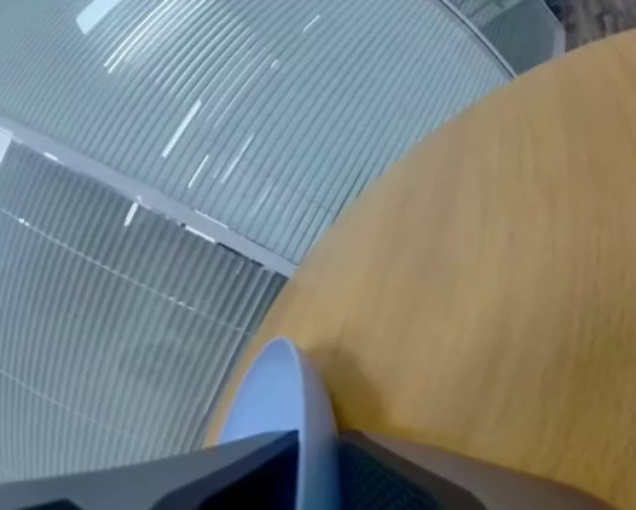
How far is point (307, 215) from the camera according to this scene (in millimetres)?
591

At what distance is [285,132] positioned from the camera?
1.877ft

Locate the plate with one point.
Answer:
[319,503]

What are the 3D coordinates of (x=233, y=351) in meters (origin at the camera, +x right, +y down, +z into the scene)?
(-0.198, 0.215, 0.560)

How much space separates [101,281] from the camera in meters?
0.474

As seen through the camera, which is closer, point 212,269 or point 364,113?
point 212,269

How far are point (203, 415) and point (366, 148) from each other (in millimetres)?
757

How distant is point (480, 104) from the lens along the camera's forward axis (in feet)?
0.587

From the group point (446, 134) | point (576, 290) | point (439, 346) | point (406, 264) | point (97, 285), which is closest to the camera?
point (576, 290)

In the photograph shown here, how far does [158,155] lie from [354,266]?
498 millimetres

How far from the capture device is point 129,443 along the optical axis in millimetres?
467

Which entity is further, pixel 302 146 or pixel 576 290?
pixel 302 146

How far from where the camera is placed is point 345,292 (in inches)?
8.48

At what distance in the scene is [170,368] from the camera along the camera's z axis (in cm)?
51.5

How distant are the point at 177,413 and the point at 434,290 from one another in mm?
656

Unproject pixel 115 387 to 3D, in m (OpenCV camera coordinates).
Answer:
(-0.474, 0.282, 0.470)

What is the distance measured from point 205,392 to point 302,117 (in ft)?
2.201

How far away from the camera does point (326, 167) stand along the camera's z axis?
23.65 inches
